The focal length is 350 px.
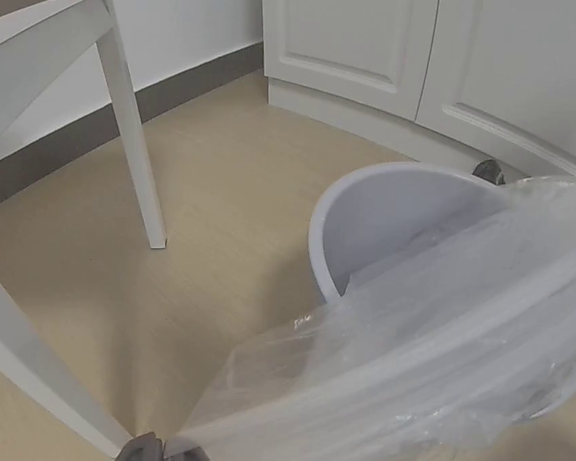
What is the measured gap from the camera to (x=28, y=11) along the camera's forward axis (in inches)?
19.73

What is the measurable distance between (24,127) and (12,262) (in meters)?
0.320

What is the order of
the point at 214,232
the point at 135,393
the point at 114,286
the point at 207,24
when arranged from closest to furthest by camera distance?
the point at 135,393, the point at 114,286, the point at 214,232, the point at 207,24

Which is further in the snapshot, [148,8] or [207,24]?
[207,24]

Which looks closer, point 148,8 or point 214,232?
point 214,232

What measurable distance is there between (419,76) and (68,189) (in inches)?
30.12

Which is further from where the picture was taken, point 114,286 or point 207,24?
point 207,24

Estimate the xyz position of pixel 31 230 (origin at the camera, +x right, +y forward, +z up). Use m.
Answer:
(-0.484, 0.549, 0.009)

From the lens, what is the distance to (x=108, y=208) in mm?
614

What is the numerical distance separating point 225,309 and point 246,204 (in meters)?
0.234

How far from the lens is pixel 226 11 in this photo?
0.954 m

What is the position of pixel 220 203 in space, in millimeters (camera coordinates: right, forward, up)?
(-123, 647, 52)

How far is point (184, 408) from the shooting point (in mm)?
369

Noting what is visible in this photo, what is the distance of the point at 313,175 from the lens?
0.735 meters

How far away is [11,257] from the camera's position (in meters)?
0.496

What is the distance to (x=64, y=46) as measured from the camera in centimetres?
20.2

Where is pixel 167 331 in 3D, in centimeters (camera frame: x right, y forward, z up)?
(-15.7, 44.0, -13.6)

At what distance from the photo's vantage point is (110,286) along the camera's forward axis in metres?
0.481

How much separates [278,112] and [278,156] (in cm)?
22.5

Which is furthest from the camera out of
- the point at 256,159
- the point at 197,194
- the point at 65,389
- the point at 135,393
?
the point at 256,159

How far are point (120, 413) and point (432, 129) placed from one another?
0.764 meters

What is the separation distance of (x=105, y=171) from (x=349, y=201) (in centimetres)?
60.9

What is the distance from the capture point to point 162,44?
821mm
